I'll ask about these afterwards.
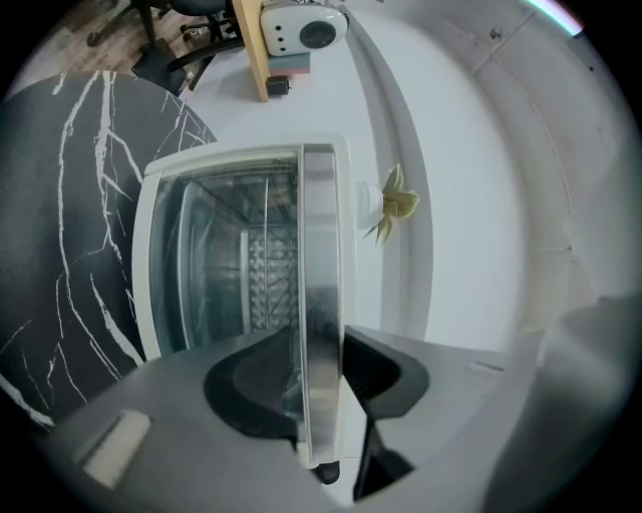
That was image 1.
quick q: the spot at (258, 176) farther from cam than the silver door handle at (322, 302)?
yes
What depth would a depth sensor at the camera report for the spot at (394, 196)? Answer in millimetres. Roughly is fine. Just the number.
164
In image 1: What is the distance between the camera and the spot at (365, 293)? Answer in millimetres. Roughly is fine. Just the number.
702
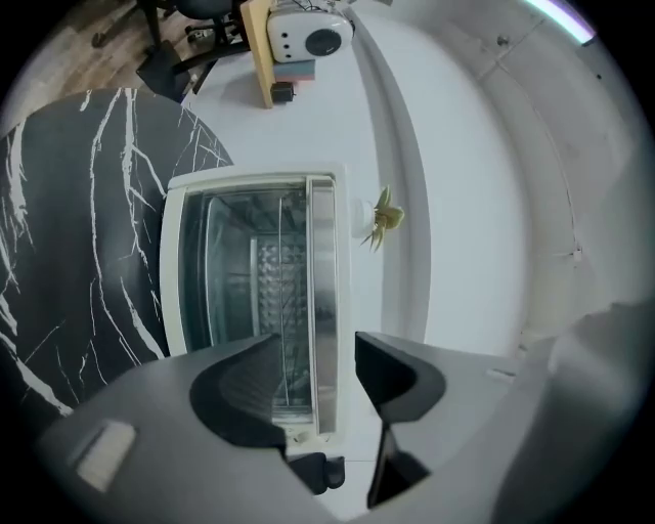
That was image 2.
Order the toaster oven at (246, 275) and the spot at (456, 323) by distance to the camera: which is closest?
toaster oven at (246, 275)
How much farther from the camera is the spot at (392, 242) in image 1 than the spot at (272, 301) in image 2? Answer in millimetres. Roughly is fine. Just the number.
310
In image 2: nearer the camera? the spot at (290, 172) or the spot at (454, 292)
spot at (290, 172)
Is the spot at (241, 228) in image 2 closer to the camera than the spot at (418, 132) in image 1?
yes
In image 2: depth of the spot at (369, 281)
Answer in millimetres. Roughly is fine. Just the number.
753
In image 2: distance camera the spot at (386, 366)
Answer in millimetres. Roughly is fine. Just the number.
71
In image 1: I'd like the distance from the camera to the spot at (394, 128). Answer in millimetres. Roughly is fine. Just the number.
704
